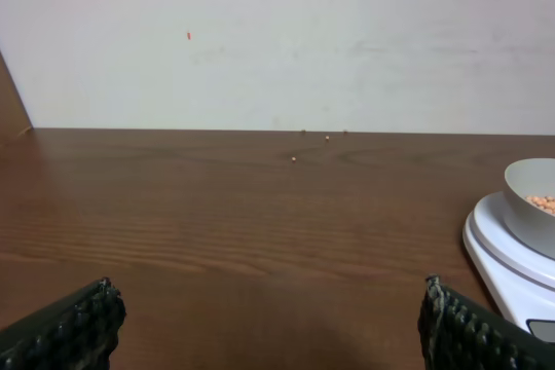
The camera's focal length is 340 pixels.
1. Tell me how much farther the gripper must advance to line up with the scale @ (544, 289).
0.132 m.
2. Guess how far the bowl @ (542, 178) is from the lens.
0.330 m.
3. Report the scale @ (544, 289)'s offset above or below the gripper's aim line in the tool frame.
Down: 0.120 m.
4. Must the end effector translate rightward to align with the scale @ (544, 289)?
Yep.
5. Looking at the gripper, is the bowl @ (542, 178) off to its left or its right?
Right.
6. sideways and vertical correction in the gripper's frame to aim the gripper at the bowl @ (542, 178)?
Right: 0.268 m, then down: 0.066 m.
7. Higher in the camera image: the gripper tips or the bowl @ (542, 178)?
The bowl @ (542, 178).
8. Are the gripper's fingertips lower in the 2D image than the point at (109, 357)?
Nope.
